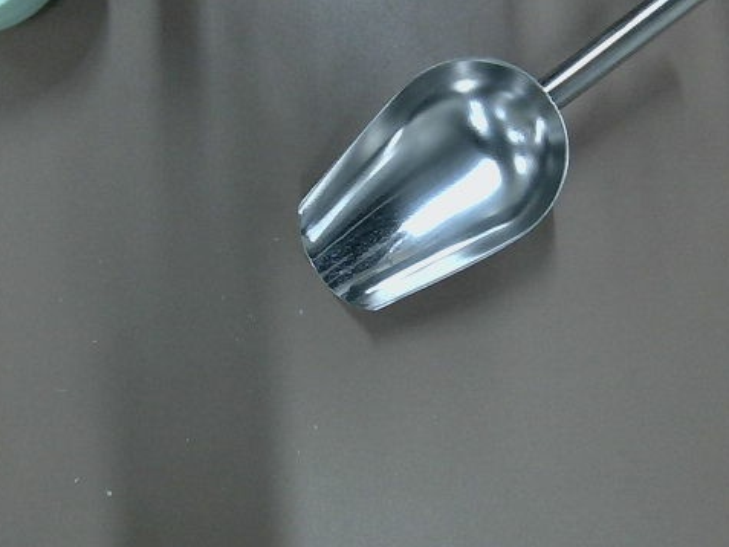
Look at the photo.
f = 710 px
Q: Please verify whether the lens is less than 15 centimetres from the spot at x=645, y=336. Return a boolean.
A: False
Q: Estimate how far the spot at x=341, y=207 lies from the spot at x=71, y=405 in the physical scene. [cm]
A: 18.5
Q: What's the z-distance of the spot at x=576, y=6 from the camera? [cm]
A: 40.2
Q: Give me the range from the camera to the spot at x=71, y=405. [cm]
A: 38.6
Q: Can you tell how far the spot at x=271, y=486 is from the camera? [cm]
A: 38.0
Q: Need depth of the spot at x=521, y=537 from the camera. [cm]
A: 37.4
Q: Report the point-to-point distance between the spot at x=654, y=494 and the spot at x=576, y=6. [cm]
A: 27.1
Q: At what distance from the camera does the spot at x=654, y=494 appear? [cm]
A: 37.5
